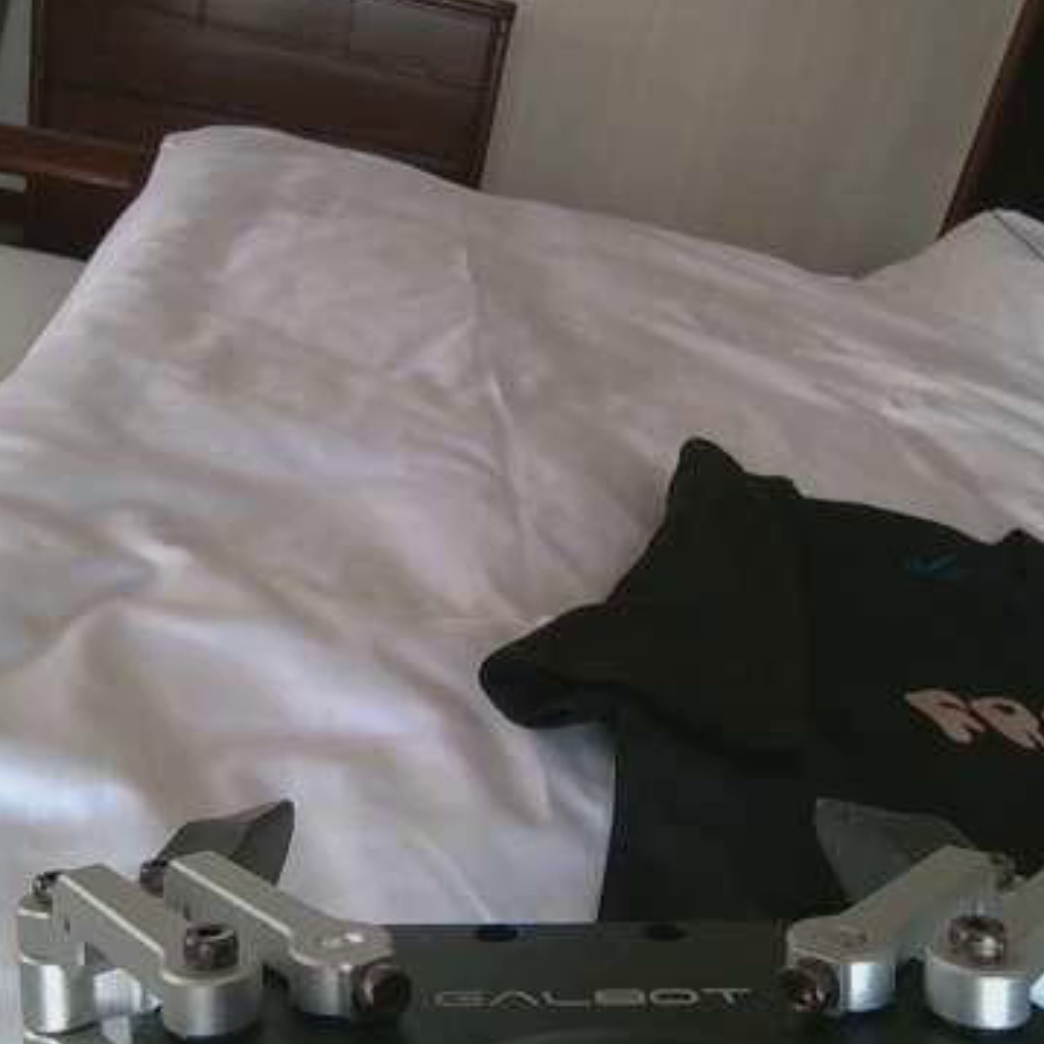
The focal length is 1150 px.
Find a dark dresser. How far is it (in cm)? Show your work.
Location: (176, 21)
Opposite edges: (35, 12), (500, 77)
Size in the image = √((500 - 35)² + (77 - 12)²) = 470 px
Physical size ≈ 112.5 cm
Depth = focal length × physical size / size in the image = 1150 × 112.5 / 470 = 275.3 cm
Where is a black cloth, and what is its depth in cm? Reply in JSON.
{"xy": [797, 648], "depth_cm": 47.3}
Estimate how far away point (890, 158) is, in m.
3.564
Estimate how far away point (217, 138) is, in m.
1.501
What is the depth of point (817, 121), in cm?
349.1
